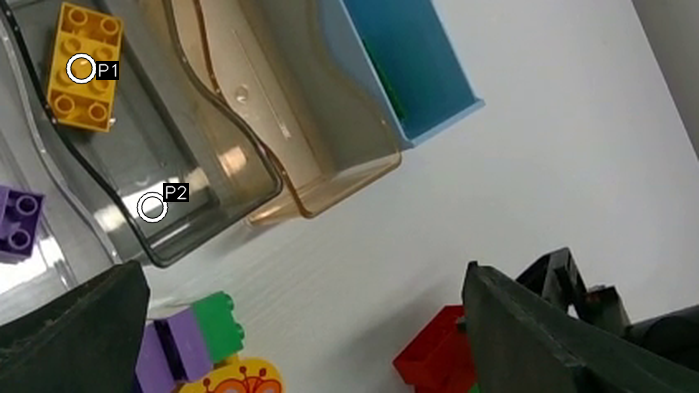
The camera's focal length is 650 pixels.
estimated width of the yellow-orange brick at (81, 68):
3.2 cm.
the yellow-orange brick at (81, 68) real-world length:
6.4 cm.
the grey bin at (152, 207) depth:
35.8 cm.
